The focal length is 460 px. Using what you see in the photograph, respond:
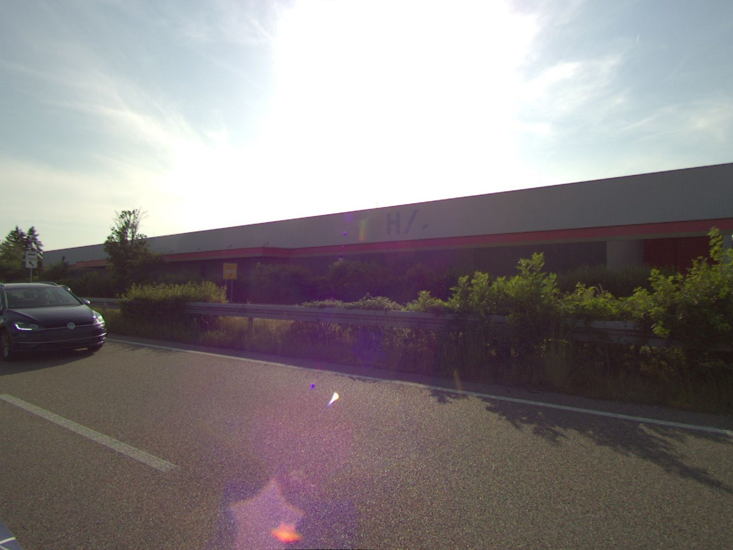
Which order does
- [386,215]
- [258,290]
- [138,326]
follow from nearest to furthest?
[138,326]
[258,290]
[386,215]

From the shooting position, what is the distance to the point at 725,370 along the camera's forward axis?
5.83 meters

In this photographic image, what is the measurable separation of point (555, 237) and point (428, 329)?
3206 centimetres

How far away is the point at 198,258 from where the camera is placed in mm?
56915

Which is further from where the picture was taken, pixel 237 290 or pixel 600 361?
pixel 237 290

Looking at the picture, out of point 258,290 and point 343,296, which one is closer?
point 343,296

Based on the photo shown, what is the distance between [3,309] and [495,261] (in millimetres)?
35282

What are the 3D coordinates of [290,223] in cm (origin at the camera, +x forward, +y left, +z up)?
(5320, 907, 586)

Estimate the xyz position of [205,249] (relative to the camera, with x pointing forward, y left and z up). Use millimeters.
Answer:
(62814, 22747, 3577)

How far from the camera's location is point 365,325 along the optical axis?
8.73 meters

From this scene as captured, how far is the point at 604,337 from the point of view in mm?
6495

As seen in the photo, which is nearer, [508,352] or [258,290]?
[508,352]

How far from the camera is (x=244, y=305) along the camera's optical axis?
38.4ft

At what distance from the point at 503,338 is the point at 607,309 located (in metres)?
1.42

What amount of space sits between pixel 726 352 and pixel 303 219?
1891 inches

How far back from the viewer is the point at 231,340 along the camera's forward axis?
32.5 ft

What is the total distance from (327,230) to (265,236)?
991 cm

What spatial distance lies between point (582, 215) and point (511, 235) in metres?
5.40

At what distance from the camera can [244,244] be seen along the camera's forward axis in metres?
57.9

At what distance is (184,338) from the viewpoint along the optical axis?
10.5 m

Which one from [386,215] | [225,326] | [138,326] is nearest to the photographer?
[225,326]

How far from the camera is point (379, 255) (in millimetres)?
46091

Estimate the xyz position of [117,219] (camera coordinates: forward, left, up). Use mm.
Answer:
(57428, 32568, 6996)
